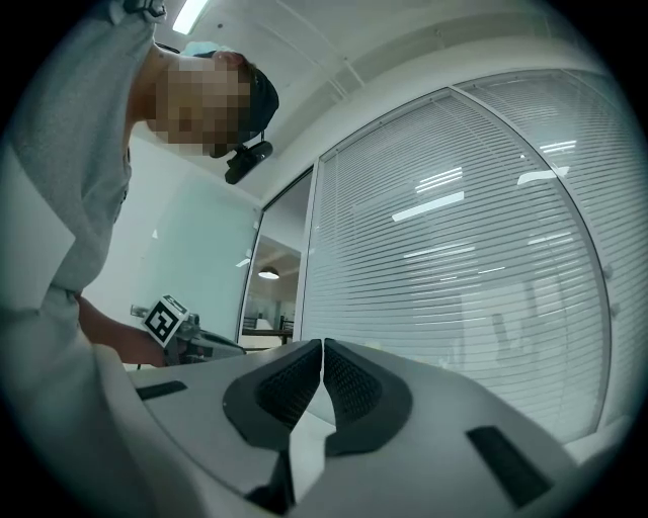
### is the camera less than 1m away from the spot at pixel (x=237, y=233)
No.

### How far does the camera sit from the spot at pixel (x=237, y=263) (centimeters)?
Its depth is about 139.1cm.

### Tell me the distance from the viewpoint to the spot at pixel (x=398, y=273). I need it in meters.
Somewhere near 0.475m.

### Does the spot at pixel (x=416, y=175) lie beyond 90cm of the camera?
No.

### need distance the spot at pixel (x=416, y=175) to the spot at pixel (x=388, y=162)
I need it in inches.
~7.8in

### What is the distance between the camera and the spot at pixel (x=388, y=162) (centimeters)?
Somewhere near 64.1cm.

